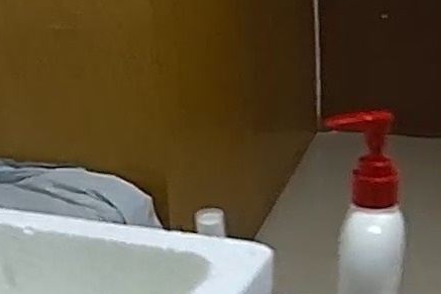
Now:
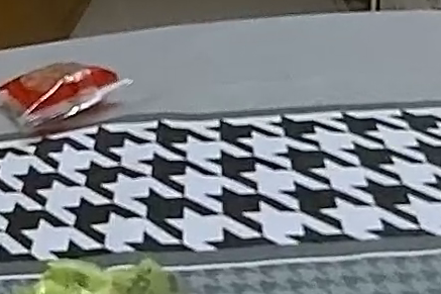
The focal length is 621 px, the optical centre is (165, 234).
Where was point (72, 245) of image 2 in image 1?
out of view
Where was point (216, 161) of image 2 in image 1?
out of view
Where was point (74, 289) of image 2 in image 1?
out of view
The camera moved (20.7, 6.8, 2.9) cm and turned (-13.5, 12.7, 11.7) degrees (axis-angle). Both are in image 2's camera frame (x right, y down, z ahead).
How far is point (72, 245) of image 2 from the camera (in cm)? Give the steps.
Same point in image 1: out of view, so can't triangulate
Estimated depth ≈ 28.4 cm
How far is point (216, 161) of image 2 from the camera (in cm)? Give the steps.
Same point in image 1: out of view, so can't triangulate
Estimated depth ≈ 32.2 cm
